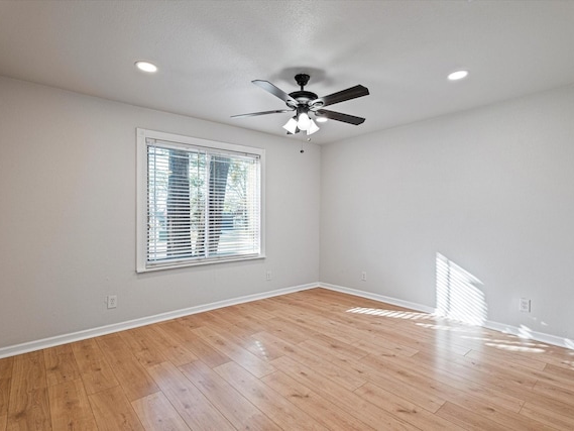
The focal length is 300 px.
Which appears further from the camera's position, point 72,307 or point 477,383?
point 72,307

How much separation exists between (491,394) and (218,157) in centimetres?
378

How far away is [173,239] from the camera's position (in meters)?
3.80

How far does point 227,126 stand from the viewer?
4254 mm

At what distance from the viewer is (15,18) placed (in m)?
2.00

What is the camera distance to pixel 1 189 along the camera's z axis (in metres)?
2.78

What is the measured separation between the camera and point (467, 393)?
2.14 metres

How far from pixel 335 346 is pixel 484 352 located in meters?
1.38

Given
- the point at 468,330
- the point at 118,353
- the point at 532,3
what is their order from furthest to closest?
the point at 468,330 → the point at 118,353 → the point at 532,3

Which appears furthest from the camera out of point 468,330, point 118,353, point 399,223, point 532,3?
point 399,223

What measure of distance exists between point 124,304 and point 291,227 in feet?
8.50

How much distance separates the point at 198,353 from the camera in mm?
2789

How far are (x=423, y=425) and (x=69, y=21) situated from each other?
340 centimetres

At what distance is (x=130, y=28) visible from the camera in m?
2.09

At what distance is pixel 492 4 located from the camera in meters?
1.80

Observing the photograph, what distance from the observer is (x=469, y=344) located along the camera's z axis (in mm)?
2949

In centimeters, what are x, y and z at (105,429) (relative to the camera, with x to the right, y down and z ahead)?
(-107, 126, 181)

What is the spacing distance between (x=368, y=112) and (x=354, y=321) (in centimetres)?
255

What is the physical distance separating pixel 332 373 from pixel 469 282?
219cm

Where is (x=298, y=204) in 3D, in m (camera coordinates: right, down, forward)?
(0.19, -0.19, 5.12)

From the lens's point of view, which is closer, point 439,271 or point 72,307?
point 72,307

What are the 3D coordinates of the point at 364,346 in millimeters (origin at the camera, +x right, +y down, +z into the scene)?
(753, 1268, 2918)

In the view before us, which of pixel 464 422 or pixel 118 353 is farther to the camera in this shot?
pixel 118 353
